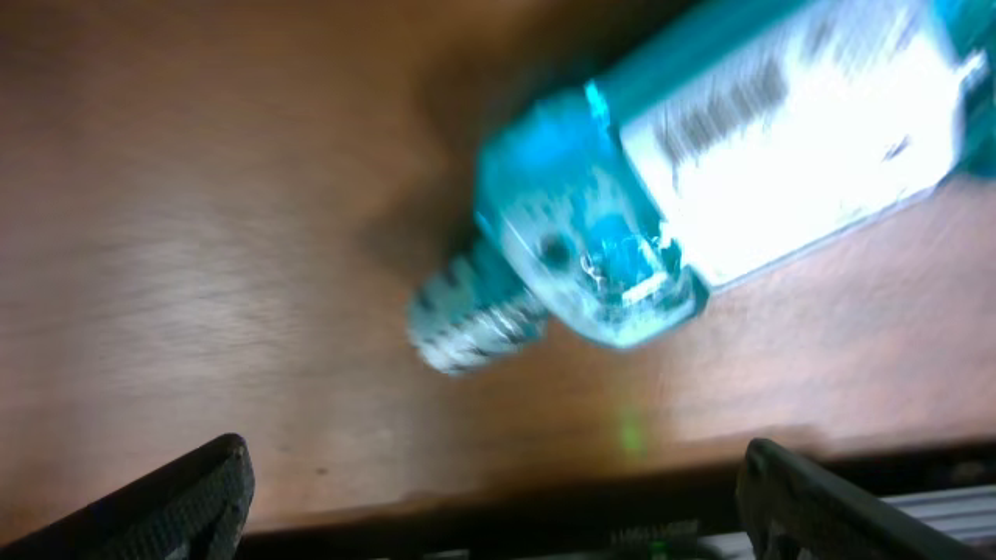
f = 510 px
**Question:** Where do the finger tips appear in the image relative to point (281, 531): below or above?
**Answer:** Above.

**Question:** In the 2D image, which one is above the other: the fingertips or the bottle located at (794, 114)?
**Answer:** The bottle located at (794, 114).

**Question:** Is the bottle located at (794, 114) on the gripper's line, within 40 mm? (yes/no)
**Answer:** No.

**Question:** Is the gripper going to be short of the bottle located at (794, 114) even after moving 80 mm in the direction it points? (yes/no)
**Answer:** No.

